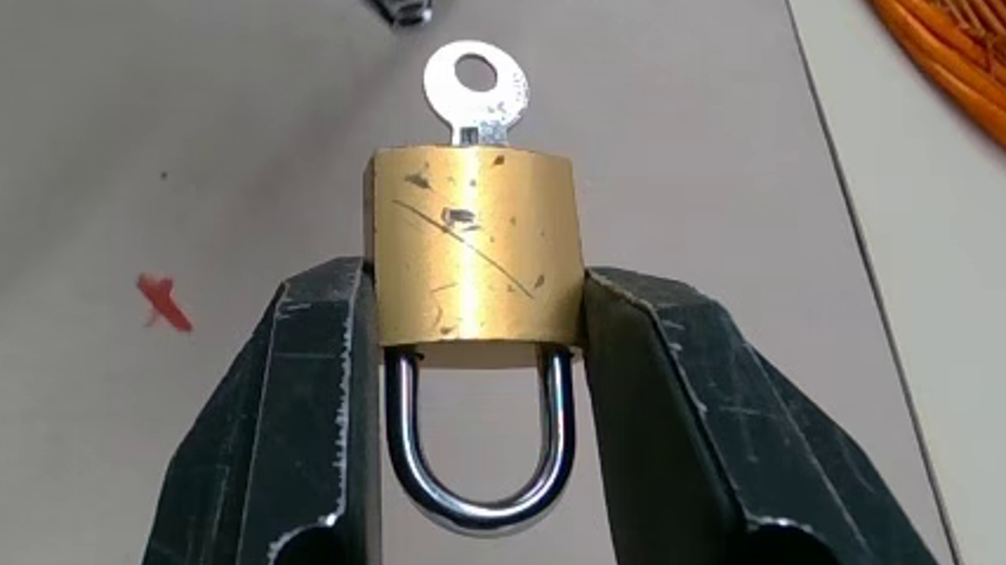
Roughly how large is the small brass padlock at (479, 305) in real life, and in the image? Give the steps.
True size: about 6.3 cm
Endpoints: (450, 46), (505, 530)
Size in the image = sqrt((505 - 450)^2 + (530 - 46)^2) = 487 px
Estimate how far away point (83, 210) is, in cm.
20.6
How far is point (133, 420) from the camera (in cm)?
19.0
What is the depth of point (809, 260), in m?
0.290
